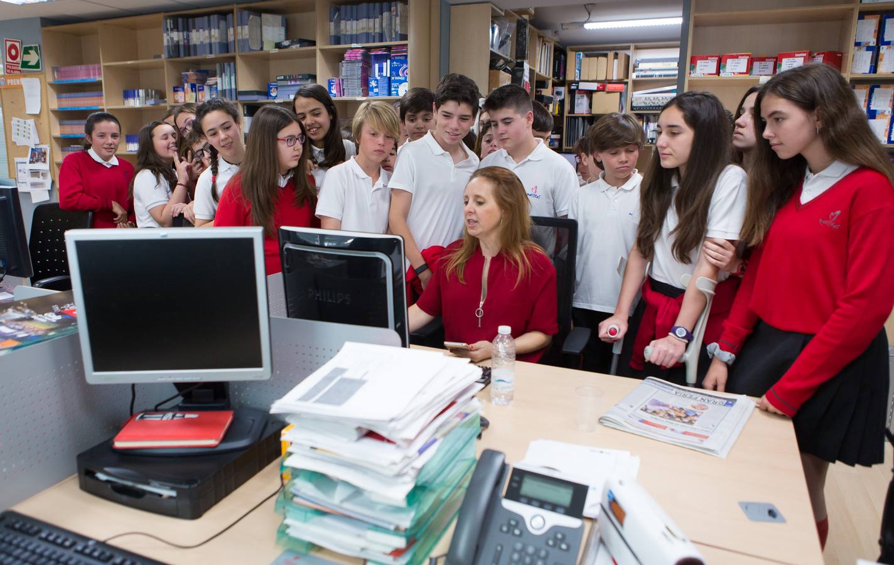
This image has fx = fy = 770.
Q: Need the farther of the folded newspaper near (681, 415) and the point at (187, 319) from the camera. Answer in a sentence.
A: In this photo, of the folded newspaper near (681, 415) and the point at (187, 319), the more distant one is the folded newspaper near (681, 415).
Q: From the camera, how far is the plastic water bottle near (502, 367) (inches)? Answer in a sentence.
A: The range from the camera to the plastic water bottle near (502, 367) is 69.8in.
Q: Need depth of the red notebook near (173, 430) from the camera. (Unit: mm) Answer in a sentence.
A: The depth of the red notebook near (173, 430) is 1495mm.
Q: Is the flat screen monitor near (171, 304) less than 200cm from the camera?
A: Yes.
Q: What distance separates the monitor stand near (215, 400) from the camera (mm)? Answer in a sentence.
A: The monitor stand near (215, 400) is at a depth of 1605mm.
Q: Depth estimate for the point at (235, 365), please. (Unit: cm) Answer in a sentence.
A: From the lens, the point at (235, 365) is about 151.4cm away.
